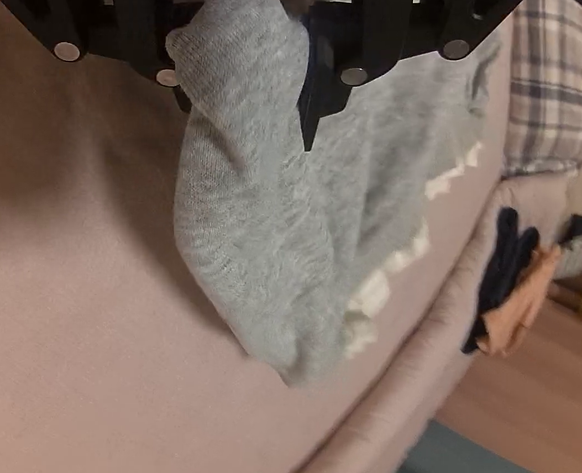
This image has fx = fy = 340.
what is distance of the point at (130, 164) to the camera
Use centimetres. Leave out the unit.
10.7
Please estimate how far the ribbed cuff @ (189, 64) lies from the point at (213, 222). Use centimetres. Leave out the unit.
4.6
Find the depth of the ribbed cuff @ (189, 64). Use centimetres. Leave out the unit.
6.8
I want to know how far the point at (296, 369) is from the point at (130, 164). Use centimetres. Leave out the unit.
13.6
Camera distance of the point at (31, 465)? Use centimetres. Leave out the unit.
10.2
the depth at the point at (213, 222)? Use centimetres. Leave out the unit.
9.8
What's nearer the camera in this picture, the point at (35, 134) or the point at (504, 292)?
point at (35, 134)
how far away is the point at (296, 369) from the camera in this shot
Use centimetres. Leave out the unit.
18.0
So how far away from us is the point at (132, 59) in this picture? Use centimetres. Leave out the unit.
6.7
